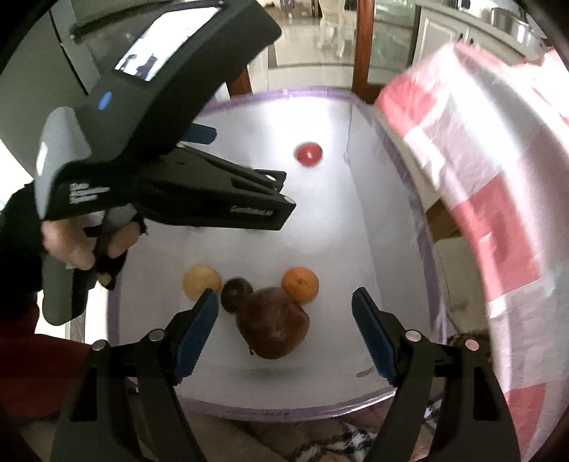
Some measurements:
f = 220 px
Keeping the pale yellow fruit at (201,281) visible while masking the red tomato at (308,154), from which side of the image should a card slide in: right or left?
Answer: right
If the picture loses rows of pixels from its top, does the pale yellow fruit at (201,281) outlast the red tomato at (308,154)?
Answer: yes
